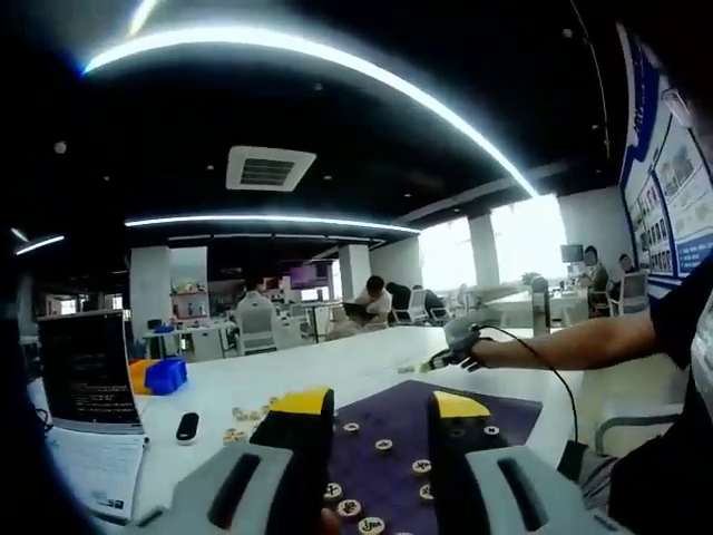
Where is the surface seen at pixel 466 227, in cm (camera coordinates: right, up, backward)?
(220.2, 141.3, -517.6)

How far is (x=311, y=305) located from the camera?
348.9cm

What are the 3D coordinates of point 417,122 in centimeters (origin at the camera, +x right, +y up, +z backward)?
(48.6, 184.5, -212.5)

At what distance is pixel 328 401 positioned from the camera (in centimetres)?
10.0

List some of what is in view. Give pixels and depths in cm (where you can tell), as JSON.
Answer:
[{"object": "laptop", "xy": [85, 368]}, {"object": "blue box", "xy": [165, 376]}, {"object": "purple chessboard mat", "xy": [510, 416], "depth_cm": 32.3}]

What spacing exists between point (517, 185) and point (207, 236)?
256.73 inches

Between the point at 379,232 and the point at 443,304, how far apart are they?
2.46 metres

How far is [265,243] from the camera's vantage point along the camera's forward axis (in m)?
5.59

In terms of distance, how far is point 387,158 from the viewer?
112.51 inches

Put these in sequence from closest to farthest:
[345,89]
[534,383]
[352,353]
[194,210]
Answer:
[534,383], [352,353], [345,89], [194,210]

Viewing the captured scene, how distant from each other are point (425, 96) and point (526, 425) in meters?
2.14

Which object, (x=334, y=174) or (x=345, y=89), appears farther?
(x=334, y=174)

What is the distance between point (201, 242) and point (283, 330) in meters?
3.61

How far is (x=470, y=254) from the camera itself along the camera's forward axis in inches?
202.15

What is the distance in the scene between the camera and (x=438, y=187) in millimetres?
3973

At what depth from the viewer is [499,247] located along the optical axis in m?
4.59

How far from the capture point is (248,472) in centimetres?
4.6

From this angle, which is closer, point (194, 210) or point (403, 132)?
point (403, 132)
